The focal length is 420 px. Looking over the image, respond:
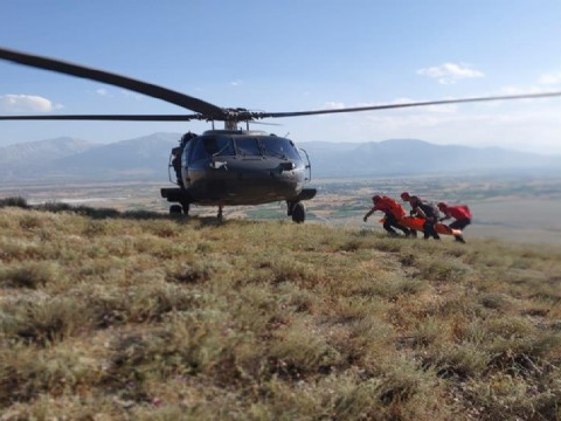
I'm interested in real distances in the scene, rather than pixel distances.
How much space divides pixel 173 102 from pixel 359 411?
8.16m

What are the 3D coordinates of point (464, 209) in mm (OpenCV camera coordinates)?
(5907, -18, 13145)

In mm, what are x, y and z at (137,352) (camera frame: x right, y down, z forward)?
(-1143, 1145, 3542)

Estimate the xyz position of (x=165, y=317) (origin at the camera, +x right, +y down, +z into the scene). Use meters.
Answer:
(-1.08, 1.02, 4.16)

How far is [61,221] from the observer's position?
27.5ft

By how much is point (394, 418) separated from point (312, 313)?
73.6 inches

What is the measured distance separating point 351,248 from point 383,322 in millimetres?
4637

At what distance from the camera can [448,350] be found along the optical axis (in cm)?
440

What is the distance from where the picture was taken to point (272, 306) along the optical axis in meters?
4.74

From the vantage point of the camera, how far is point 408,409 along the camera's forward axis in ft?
11.1

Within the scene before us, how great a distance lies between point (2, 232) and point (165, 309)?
4354 millimetres

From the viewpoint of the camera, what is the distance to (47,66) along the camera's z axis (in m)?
6.49

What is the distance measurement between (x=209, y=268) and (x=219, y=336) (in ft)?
7.09

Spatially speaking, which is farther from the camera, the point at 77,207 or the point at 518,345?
the point at 77,207

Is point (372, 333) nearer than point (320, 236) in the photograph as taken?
Yes

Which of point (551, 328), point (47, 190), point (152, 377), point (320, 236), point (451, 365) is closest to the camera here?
point (152, 377)

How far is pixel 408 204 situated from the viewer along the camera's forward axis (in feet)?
45.0

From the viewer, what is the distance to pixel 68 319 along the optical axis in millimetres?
3878

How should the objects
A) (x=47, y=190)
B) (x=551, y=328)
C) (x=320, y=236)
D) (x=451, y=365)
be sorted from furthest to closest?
(x=47, y=190), (x=320, y=236), (x=551, y=328), (x=451, y=365)

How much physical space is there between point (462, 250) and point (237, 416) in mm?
8909

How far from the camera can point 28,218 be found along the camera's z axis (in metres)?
8.22

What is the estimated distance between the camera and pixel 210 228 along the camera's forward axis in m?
9.95

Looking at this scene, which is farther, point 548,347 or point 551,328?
point 551,328
